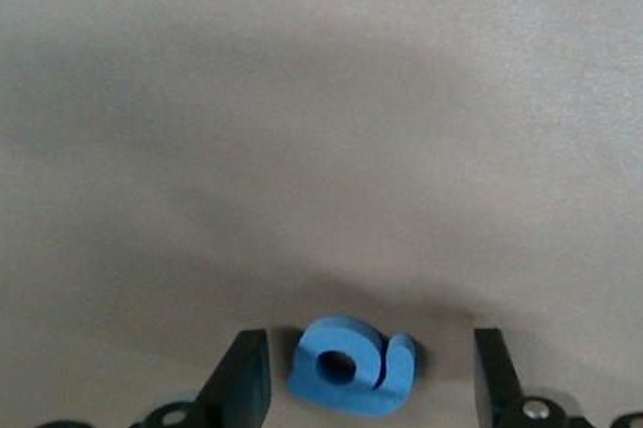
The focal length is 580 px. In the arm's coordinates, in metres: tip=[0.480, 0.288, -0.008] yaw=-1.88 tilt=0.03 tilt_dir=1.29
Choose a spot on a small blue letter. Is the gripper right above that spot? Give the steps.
Small blue letter: at (352, 368)
Going straight down, the gripper lands at: (370, 352)
Error right in the picture ≈ -0.004 m
Error up in the picture ≈ -0.002 m
Picture right, in the arm's axes = (cos(yaw), sin(yaw)) = (cos(-1.88), sin(-1.88)) = (-0.304, -0.953)
Picture up, in the arm's axes = (-sin(yaw), cos(yaw)) = (0.953, -0.304)
Move = error right * picture right + error up * picture up = -0.004 * (-0.304, -0.953) + (-0.002) * (0.953, -0.304) = (-0.001, 0.004) m
Goal = tip + move = (0.480, 0.288) + (-0.001, 0.004) = (0.479, 0.292) m
Length of the move = sqrt((-0.001)^2 + 0.004^2) = 0.004 m
Lined up (within 0.02 m)? 0.004 < 0.02, so yes
